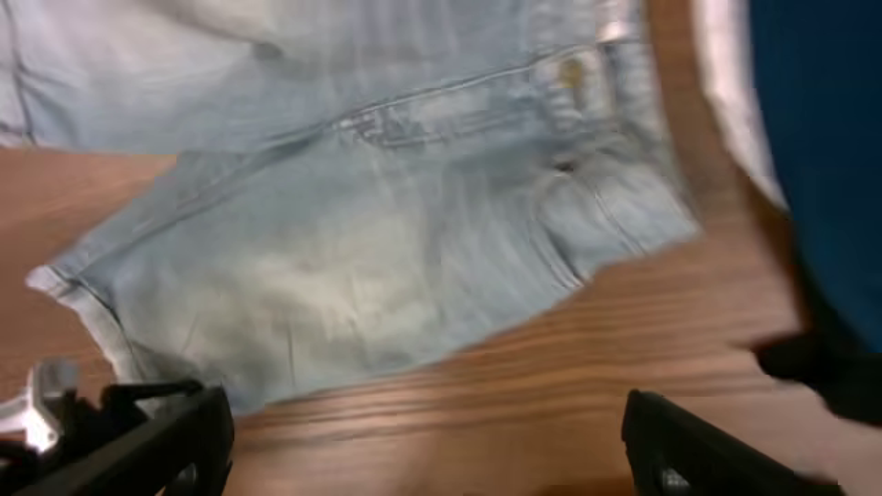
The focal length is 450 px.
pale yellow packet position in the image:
Not in view.
